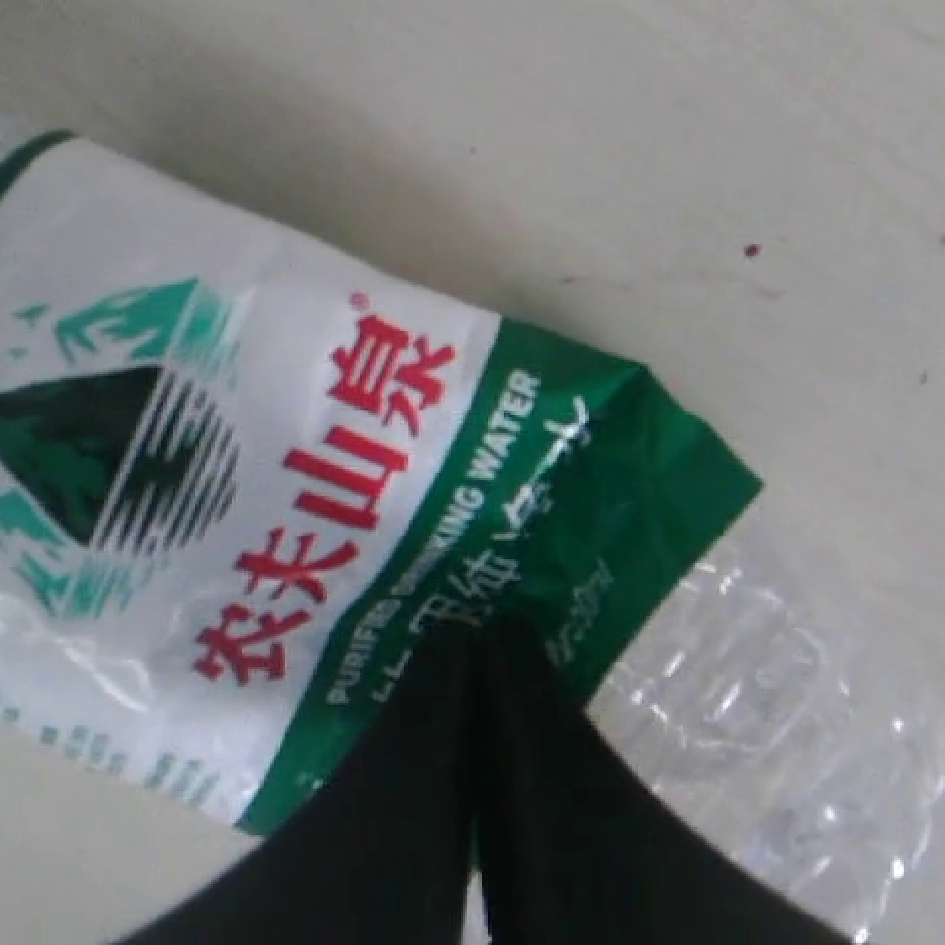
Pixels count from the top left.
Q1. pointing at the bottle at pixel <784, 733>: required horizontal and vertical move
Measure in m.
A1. right: 0.044 m, then down: 0.019 m

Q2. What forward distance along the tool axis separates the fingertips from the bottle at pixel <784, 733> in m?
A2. 0.016 m

